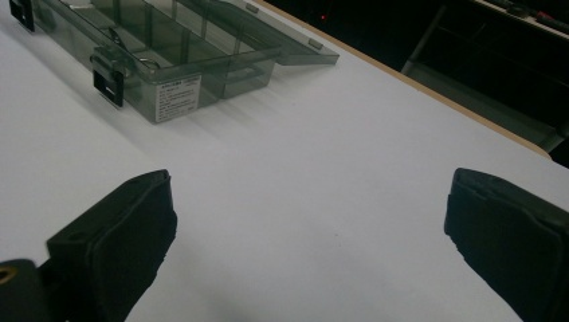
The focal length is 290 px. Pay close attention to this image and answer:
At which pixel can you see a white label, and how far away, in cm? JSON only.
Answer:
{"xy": [179, 94], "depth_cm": 19.5}

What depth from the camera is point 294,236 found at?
0.168 metres

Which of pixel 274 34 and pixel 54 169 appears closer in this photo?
pixel 54 169

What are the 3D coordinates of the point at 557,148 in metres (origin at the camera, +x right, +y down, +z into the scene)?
(1.262, -0.058, 1.337)

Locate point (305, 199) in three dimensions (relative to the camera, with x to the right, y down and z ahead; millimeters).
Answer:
(14, 25, 191)

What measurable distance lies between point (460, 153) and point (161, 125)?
290 mm

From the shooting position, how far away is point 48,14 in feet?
0.720

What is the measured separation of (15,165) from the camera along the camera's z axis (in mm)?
148

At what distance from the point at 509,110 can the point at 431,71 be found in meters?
0.424

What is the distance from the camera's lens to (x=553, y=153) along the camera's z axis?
135.2cm

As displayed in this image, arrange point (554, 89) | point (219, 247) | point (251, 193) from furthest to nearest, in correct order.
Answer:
point (554, 89) > point (251, 193) > point (219, 247)

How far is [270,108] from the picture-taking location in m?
0.258

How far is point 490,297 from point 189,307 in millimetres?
175

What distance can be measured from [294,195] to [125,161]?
104mm

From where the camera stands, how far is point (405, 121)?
319 millimetres

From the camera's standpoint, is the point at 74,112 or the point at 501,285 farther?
the point at 74,112

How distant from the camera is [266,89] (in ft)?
0.923

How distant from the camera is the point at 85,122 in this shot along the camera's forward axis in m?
0.183
